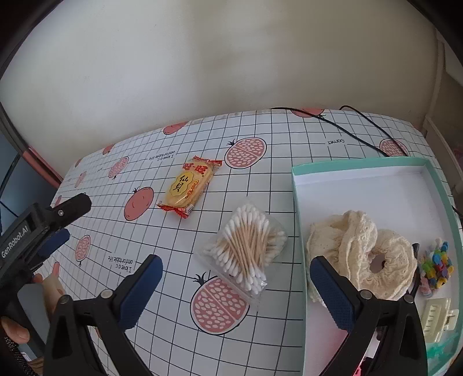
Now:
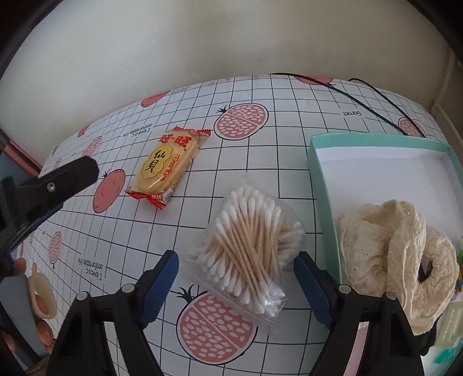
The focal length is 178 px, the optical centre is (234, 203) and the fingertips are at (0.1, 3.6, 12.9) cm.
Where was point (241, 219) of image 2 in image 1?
[242, 226]
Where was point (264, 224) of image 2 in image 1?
[257, 231]
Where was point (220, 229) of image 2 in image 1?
[228, 232]
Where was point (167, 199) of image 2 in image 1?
[189, 211]
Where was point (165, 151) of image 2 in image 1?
[188, 176]
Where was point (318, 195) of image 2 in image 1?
[296, 210]
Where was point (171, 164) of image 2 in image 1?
[192, 186]
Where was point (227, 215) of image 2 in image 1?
[233, 223]
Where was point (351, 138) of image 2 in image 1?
[328, 165]
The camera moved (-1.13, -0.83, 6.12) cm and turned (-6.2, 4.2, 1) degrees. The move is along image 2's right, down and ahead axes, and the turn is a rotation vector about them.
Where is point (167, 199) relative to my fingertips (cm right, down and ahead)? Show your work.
Match in image 1: (189, 211)
Lens distortion: small
Corrected for the turn = (189, 211) rotated by (6.2, -4.2, -1) degrees = (175, 193)
Parallax in x = 175 − 167 = 8 px, too small to triangulate
Depth ≈ 15.9 cm
Right of the camera ≈ -6.3 cm
Down from the camera ≈ -0.5 cm
From the fingertips = (right, down, depth) − fingertips = (-6.3, -0.5, 15.9) − (0.1, 3.6, 12.9) = (-6.4, -4.1, 3.0) cm
Between the fingers? no
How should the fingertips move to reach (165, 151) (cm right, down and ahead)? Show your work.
Match in image 1: (188, 176)
Lens distortion: small
Corrected for the turn = (188, 176) rotated by (6.2, -4.2, -1) degrees = (172, 156)
Parallax in x = 172 − 165 = 7 px, too small to triangulate
Depth ≈ 16.0 cm
Right of the camera ≈ -6.7 cm
Down from the camera ≈ -5.1 cm
From the fingertips = (right, down, depth) − fingertips = (-6.7, -5.1, 16.0) − (0.1, 3.6, 12.9) = (-6.8, -8.7, 3.1) cm
Between the fingers? no
